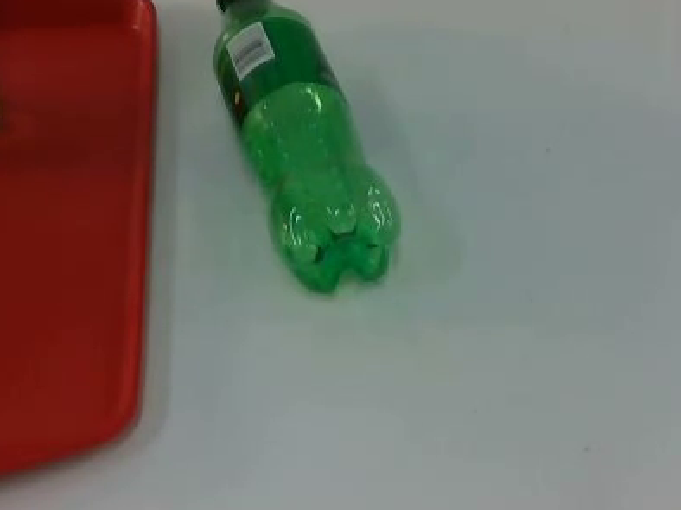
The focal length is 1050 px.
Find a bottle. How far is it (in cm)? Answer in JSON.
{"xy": [332, 208], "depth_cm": 48.6}
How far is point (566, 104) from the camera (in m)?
0.60
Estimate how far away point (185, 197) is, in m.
0.56
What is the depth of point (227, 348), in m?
0.50
